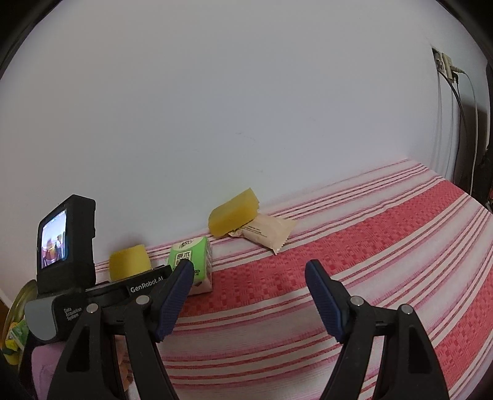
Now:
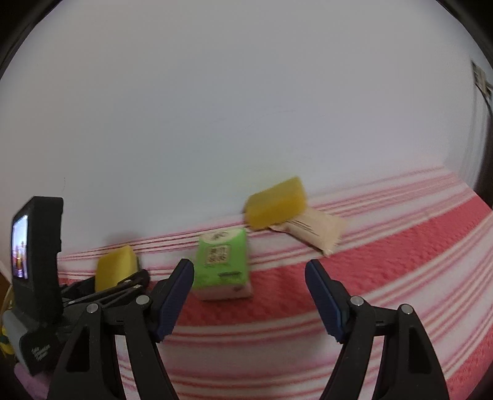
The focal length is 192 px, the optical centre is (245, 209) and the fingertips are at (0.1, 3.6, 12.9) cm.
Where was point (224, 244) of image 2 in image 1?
[188, 250]
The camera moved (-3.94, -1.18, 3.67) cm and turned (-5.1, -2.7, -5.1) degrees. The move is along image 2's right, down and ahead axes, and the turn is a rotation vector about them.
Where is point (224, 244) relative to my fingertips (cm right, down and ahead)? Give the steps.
Match in image 1: (188, 250)
Lens distortion: too large to triangulate
Depth by eye ≈ 19.1 cm
Right of the camera = (x − centre x) × depth ÷ focal length = (224 − 245) × 19.1 ÷ 192 = -2.1 cm
Down from the camera = (y − centre y) × depth ÷ focal length = (244 − 209) × 19.1 ÷ 192 = 3.5 cm
From the fingertips = (right, down, depth) − fingertips = (-2.1, 3.5, 19.1) − (0.1, 3.6, 12.9) = (-2.2, -0.1, 6.2) cm
Between the fingers? no
